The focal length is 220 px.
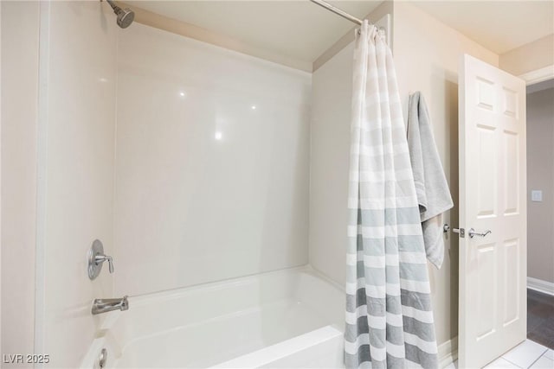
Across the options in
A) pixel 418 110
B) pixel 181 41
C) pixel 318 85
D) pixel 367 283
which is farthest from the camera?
pixel 318 85

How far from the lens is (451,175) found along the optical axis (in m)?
1.47

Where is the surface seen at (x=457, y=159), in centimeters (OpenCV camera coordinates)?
(123, -17, 149)

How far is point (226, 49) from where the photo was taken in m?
1.60

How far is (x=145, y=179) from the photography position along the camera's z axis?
1376 millimetres

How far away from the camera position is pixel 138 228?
4.47 ft

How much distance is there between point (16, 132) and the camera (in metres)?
0.57

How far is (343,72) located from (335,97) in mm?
171

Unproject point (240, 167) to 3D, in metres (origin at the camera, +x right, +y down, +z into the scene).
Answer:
(-0.28, -0.13, 1.64)

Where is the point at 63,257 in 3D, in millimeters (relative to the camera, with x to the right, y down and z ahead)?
(-706, 241, 720)

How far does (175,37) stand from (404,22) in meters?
1.43

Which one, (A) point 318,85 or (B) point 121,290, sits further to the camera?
(A) point 318,85

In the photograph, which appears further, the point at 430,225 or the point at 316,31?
the point at 316,31

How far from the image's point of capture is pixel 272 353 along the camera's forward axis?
0.96 meters

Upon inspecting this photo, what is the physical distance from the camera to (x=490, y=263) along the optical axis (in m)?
1.40

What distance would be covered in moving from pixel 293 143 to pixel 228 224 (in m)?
0.84

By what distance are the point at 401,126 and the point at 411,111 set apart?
0.28 m

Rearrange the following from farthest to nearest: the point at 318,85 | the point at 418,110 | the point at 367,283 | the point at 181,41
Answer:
the point at 318,85 > the point at 181,41 > the point at 418,110 > the point at 367,283

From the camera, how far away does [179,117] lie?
1.45 metres

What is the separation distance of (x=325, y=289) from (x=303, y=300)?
0.89 ft

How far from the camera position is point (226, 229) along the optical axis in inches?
63.1

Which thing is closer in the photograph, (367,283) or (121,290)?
(367,283)

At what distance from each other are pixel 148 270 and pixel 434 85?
2164mm
